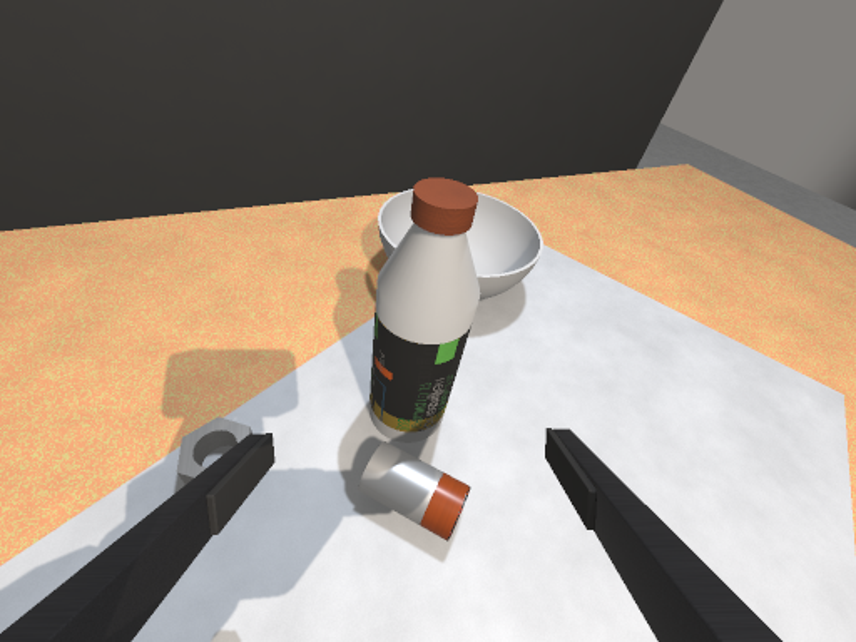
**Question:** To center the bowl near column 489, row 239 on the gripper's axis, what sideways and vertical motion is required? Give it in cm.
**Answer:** 7.5 cm to the right and 9.6 cm up, roughly.

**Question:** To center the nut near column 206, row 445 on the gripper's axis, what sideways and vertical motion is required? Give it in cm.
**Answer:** 13.5 cm to the left and 4.5 cm down, roughly.

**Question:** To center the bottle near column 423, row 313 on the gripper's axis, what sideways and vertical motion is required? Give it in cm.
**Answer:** 0.5 cm to the right and 4.5 cm up, roughly.

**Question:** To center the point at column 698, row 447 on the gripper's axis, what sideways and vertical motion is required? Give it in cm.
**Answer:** 22.3 cm to the right and 7.7 cm down, roughly.

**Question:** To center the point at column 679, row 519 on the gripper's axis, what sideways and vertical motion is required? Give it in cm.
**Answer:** 17.9 cm to the right and 10.4 cm down, roughly.

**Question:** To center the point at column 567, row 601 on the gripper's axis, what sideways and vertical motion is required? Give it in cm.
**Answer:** 8.7 cm to the right and 12.2 cm down, roughly.

